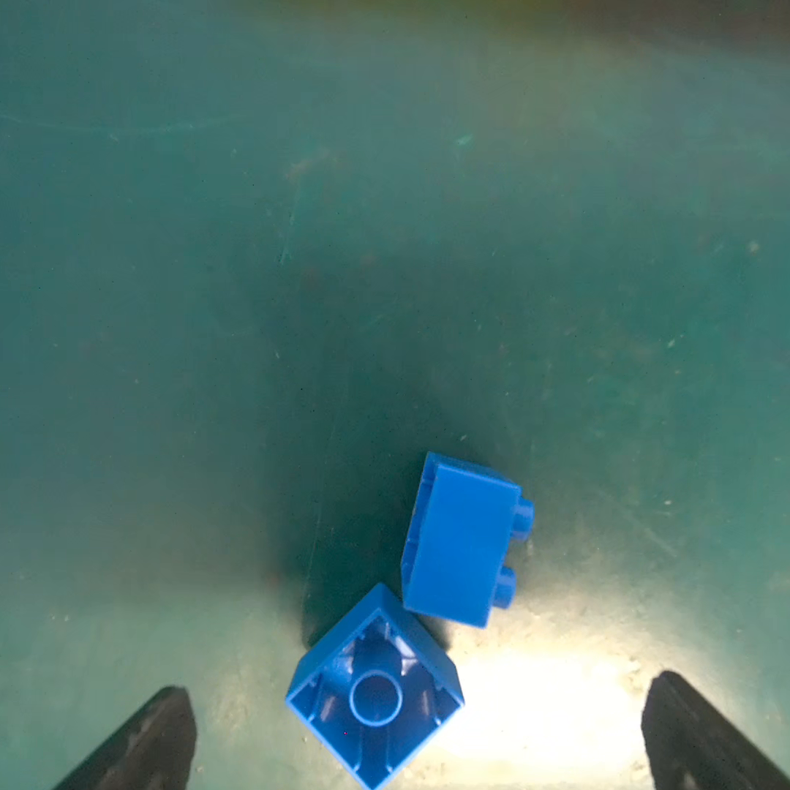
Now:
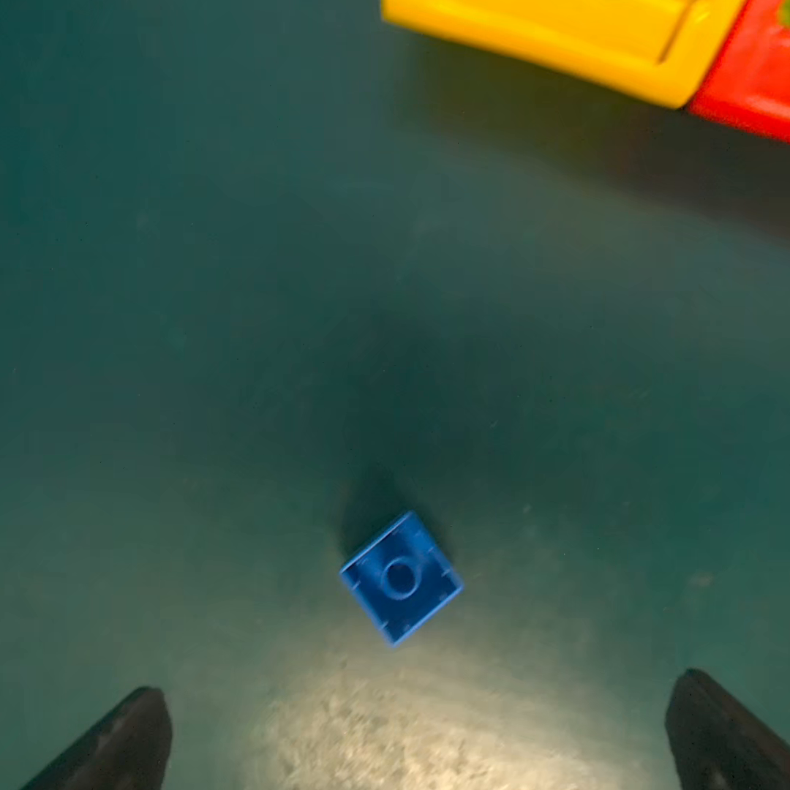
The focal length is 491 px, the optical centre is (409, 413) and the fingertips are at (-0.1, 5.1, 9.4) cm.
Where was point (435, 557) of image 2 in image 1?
[423, 663]
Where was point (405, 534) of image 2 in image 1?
[380, 634]
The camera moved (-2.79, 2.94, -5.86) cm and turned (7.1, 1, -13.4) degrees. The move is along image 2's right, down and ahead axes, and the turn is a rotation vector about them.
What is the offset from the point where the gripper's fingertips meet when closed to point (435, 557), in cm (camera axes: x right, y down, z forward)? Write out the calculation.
Match in image 1: (423, 663)
Lens distortion: small
Without the rotation = (423, 663) rotated by (-7.1, -1, 13.4) degrees = (345, 740)
Shift in y = 740 - 557 = 183 px
Pixels from centre = 740 - 413 = 327 px
Depth = (focal length * move down - pixels from centre * move ahead) / shift = (491 * 2.94 - 327 * (-5.86)) / 183 = (1443.54 - (-1916.22)) / 183 = 3359.76 / 183 = 18.4 cm
Right of the camera ≈ 1.0 cm
Down from the camera ≈ 5.0 cm
Offset = (right, down, depth) - fingertips = (1.0, 5.0, 18.4) - (-0.1, 5.1, 9.4) = (1.1, -0.1, 9.0) cm
Between the fingers? no
